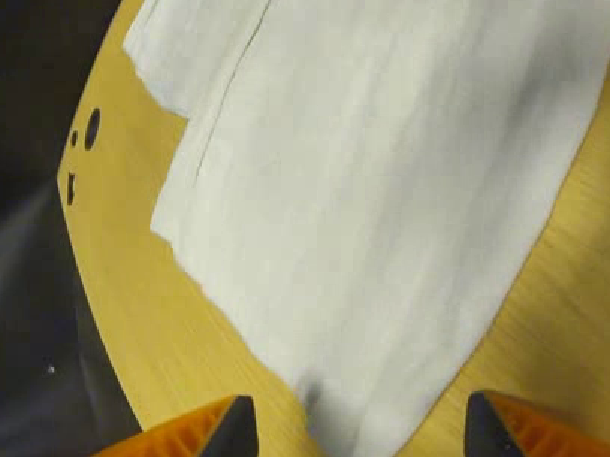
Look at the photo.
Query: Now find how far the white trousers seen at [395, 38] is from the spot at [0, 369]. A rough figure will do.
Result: approx 721 millimetres
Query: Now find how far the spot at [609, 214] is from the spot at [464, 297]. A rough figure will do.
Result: approx 56 millimetres
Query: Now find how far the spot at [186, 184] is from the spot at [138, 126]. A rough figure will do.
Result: approx 150 millimetres
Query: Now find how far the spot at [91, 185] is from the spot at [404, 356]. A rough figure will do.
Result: approx 451 millimetres
